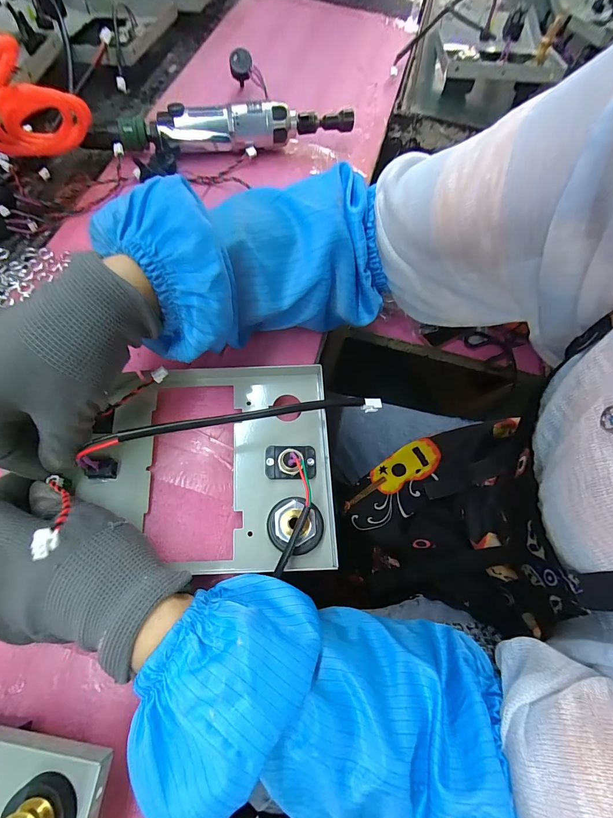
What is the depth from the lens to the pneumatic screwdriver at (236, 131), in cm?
36.7
